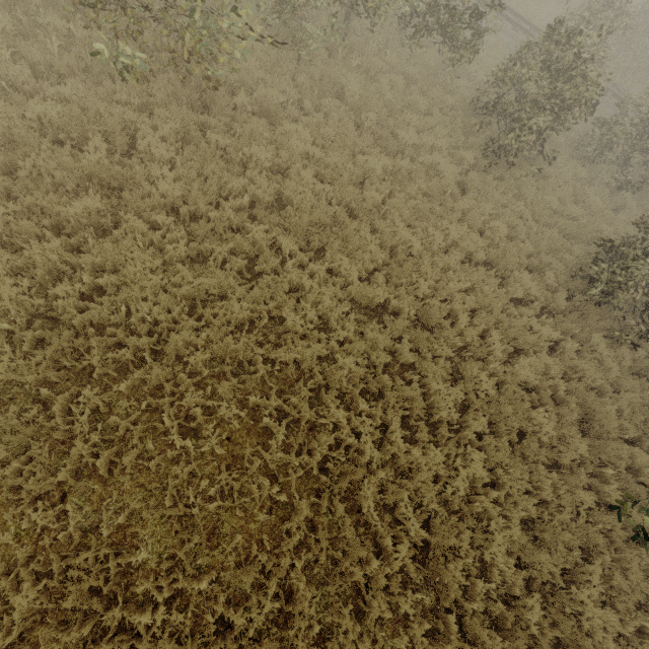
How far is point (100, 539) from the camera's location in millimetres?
4270

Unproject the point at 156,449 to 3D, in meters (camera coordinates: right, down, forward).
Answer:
(-2.52, 1.88, 4.88)

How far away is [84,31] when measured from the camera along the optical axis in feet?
23.7

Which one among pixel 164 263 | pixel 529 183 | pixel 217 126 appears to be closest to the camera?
pixel 164 263

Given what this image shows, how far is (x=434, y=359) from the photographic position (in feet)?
23.4

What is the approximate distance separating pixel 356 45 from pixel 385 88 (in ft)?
6.64

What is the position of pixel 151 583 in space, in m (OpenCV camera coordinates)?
(-2.22, 3.32, 4.16)

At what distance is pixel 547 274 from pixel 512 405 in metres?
5.02

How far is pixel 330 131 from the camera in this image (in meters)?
8.75

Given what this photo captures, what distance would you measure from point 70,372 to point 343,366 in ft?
14.3

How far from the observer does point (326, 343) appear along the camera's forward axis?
6527mm

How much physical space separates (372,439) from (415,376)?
165 centimetres

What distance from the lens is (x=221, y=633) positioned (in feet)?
14.0

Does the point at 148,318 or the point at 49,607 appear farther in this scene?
the point at 148,318

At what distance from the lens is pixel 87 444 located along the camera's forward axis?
4430 mm

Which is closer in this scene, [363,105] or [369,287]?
[369,287]

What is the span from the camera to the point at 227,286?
19.6 ft

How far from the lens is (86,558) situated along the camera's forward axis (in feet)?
13.6

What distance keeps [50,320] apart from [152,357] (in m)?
1.63

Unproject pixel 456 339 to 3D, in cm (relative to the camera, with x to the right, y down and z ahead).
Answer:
(294, 33, 721)

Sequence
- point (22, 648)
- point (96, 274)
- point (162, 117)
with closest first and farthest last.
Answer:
point (22, 648)
point (96, 274)
point (162, 117)

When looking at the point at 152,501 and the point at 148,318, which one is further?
the point at 148,318

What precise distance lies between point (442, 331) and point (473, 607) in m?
4.90
